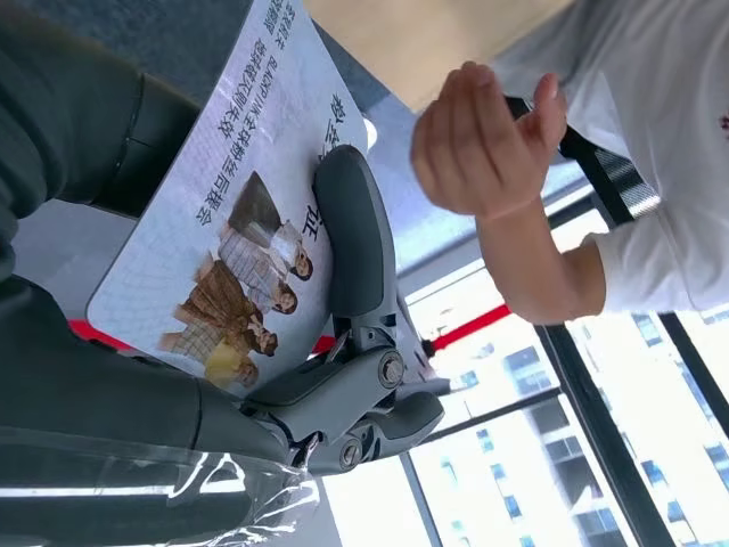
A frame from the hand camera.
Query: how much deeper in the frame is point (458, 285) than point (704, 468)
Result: 3.1 ft.
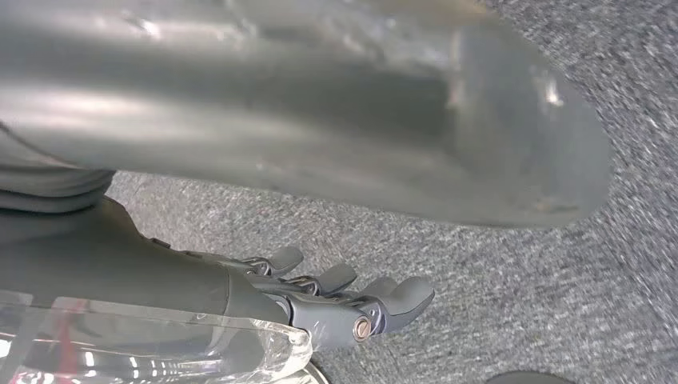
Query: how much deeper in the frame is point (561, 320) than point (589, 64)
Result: 0.3 ft.
